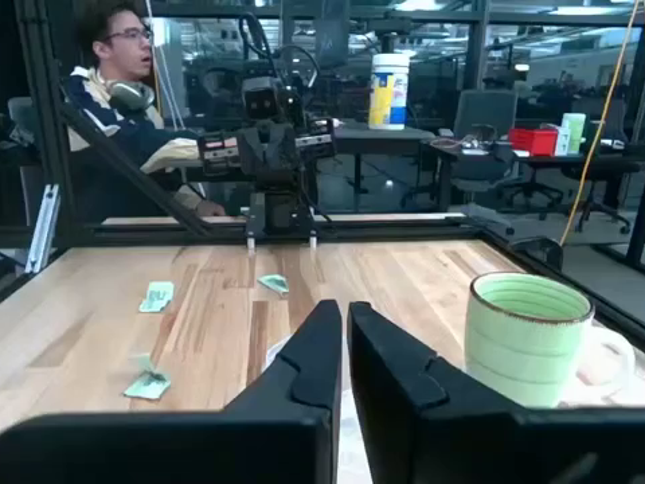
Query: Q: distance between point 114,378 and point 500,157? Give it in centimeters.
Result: It's about 263 cm.
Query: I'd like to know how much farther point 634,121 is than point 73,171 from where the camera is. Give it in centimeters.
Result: That's about 306 cm.
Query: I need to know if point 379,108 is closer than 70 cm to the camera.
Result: no
